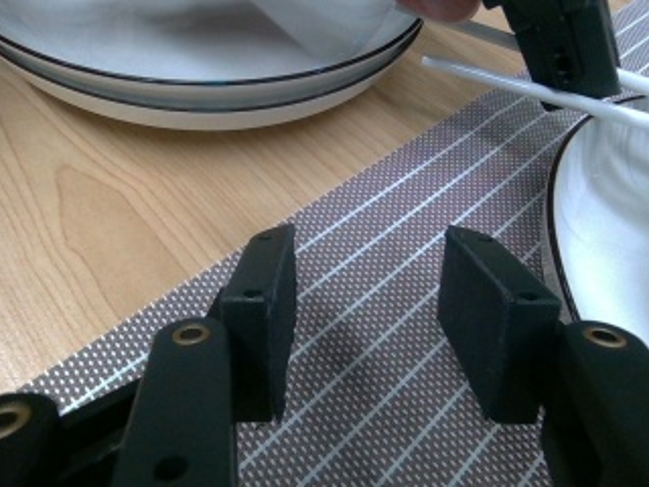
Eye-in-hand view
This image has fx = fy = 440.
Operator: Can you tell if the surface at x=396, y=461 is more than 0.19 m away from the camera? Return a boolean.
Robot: false
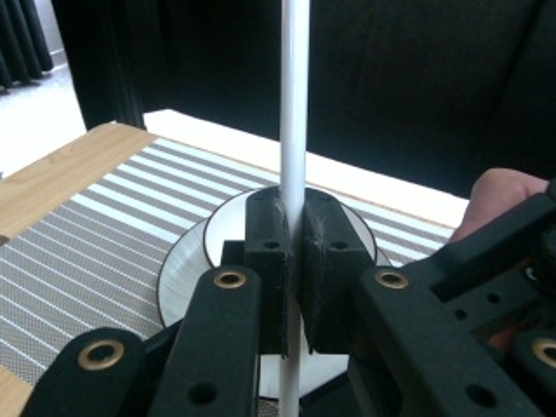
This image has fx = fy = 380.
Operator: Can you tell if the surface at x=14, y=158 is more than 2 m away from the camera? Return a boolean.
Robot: false
